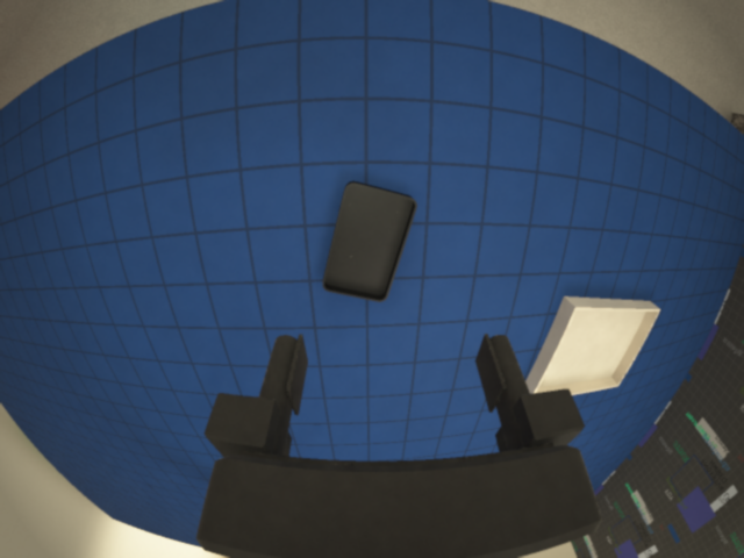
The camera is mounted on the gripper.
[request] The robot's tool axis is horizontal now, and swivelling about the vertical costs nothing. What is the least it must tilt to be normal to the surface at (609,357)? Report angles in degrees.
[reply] 90
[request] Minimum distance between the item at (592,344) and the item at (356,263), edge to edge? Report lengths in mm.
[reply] 173
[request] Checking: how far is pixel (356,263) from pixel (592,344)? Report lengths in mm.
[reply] 290
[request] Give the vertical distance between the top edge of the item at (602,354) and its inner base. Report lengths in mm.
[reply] 18
